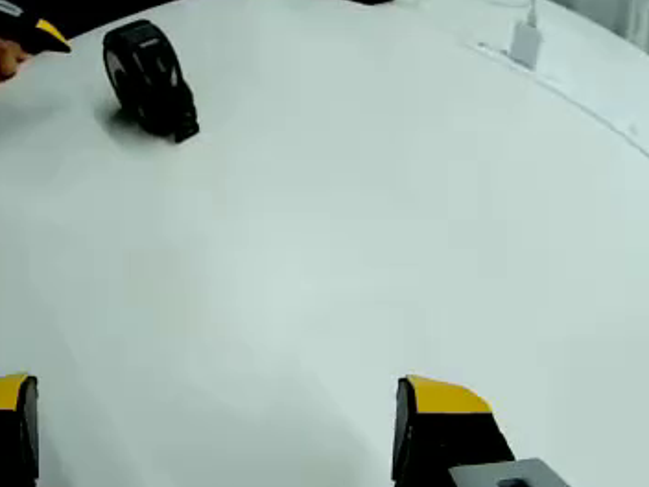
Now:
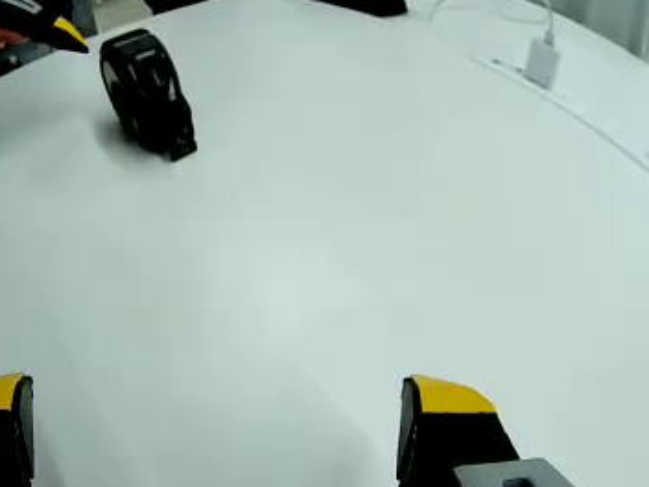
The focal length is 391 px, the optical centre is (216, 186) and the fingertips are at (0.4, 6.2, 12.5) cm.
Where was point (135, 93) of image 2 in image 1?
[140, 80]
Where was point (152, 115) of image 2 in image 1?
[155, 101]
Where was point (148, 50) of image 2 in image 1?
[151, 39]
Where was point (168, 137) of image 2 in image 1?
[172, 121]
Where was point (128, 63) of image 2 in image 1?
[132, 51]
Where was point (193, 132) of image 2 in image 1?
[195, 115]
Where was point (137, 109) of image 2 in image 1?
[141, 96]
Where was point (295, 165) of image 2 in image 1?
[294, 144]
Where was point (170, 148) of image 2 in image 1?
[175, 130]
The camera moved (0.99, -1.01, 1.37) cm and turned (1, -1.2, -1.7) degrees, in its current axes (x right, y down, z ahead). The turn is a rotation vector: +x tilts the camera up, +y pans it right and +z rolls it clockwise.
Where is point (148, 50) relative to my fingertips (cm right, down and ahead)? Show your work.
Same point in image 1: (151, 39)
Lens distortion: small
With the camera's turn undone = (151, 39) rotated by (-1, 1.2, 1.7) degrees = (164, 45)
Shift in x = 164 - 148 = 16 px
Pixels from centre = 164 - 216 = -52 px
Depth = (focal length · move right - pixels from centre · move ahead) / shift = (391 · 0.99 - (-52) · 1.37) / 16 = (387.09 - (-71.24)) / 16 = 458.33 / 16 = 28.6 cm
Right of the camera ≈ -5.3 cm
Down from the camera ≈ -10.5 cm
Offset = (right, down, depth) - fingertips = (-5.3, -10.5, 28.6) - (0.4, 6.2, 12.5) = (-5.7, -16.7, 16.1) cm
Would the fingertips close on that exact spot? no
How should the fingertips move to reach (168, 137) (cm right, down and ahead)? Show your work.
Same point in image 1: (172, 121)
Lens distortion: small
With the camera's turn undone = (172, 121) rotated by (-1, 1.2, 1.7) degrees = (182, 127)
Shift in x = 182 - 168 = 14 px
Pixels from centre = 182 - 216 = -34 px
Depth = (focal length · move right - pixels from centre · move ahead) / shift = (391 · 0.99 - (-34) · 1.37) / 14 = (387.09 - (-46.58)) / 14 = 433.67 / 14 = 31.0 cm
Right of the camera = (x - centre x) · depth / focal length = (168 - 216) · 31.0 / 391 = -3.8 cm
Down from the camera = (y - centre y) · depth / focal length = (137 - 186) · 31.0 / 391 = -3.9 cm
Offset = (right, down, depth) - fingertips = (-3.8, -3.9, 31.0) - (0.4, 6.2, 12.5) = (-4.2, -10.1, 18.5) cm
Would the fingertips close on that exact spot? no
